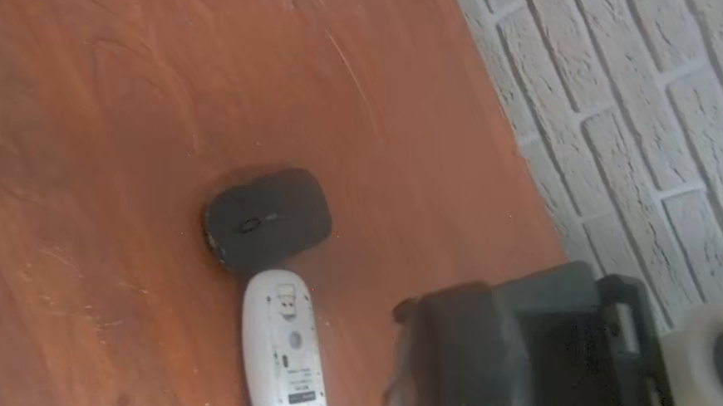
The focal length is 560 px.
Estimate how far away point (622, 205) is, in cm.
67.1
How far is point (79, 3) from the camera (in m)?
0.366
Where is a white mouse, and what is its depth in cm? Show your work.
Pixel: (280, 316)
Edges: (245, 368), (319, 356)
Size in pixels = sqrt((319 - 245)**2 + (368 - 356)**2) = 75 px
Physical size ~ 5.1 cm
Distance = focal length * physical size / size in pixels = 560 * 5.1 / 75 = 38.1 cm
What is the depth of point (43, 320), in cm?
30.3
